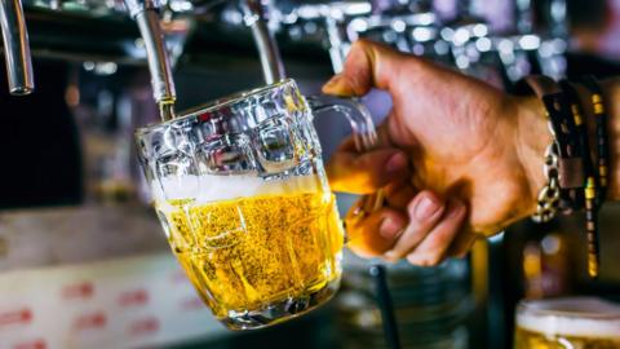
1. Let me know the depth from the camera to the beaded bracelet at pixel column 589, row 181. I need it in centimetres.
65.5 cm
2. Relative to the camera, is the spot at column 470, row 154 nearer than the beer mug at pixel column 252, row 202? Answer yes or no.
No
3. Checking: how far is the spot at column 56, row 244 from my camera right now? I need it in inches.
30.4 in
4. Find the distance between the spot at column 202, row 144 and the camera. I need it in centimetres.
52.0 cm
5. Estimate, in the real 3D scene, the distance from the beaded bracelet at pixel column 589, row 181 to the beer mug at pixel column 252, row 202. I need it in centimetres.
24.0 cm
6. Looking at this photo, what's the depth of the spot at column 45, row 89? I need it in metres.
0.832 m
